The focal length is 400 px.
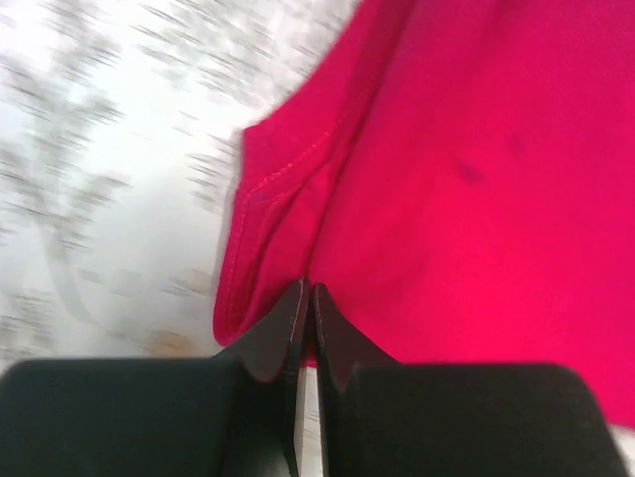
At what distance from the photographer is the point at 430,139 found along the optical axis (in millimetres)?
158

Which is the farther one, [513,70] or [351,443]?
[513,70]

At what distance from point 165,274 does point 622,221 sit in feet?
0.650

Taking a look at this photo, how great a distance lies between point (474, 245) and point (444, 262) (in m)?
0.016

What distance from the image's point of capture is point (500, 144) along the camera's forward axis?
0.167 m

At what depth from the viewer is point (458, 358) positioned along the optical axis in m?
0.176

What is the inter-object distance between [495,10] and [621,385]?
0.176 metres

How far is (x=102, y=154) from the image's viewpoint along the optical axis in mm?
129

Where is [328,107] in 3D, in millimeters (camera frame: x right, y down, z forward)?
(4, -47, 145)

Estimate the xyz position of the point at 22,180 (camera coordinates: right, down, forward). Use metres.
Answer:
(-0.093, -0.018, 0.124)

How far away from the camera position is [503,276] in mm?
177

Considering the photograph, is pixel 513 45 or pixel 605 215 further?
pixel 605 215

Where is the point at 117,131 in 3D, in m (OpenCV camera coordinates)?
(-0.066, -0.035, 0.130)

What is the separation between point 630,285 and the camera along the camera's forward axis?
18.3cm

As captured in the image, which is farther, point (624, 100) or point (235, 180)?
point (624, 100)

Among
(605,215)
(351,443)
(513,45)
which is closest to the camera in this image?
(351,443)

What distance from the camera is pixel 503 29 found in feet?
0.492

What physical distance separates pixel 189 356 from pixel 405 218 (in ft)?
0.327

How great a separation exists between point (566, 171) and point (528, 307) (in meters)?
0.062

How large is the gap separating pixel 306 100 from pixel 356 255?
60mm

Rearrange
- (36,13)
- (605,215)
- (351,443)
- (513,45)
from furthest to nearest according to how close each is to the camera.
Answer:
(605,215) → (513,45) → (36,13) → (351,443)

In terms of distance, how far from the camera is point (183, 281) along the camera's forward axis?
0.465 ft

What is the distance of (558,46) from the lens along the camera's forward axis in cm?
15.9
